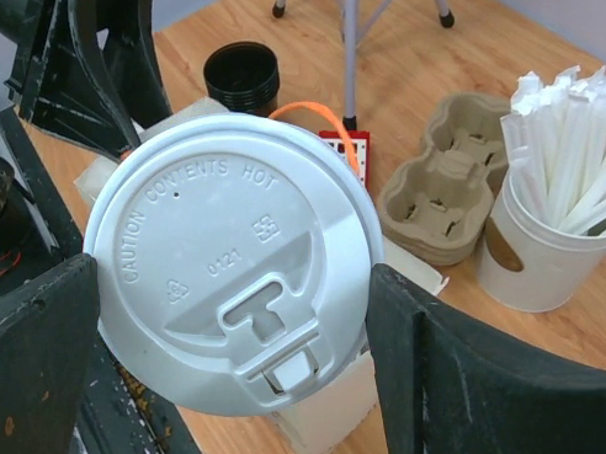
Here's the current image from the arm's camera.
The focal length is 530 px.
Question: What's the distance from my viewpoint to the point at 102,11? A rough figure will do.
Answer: approx. 13 in

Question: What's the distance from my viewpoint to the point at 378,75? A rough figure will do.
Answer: approx. 30 in

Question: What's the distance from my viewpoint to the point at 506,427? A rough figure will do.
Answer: approx. 3 in

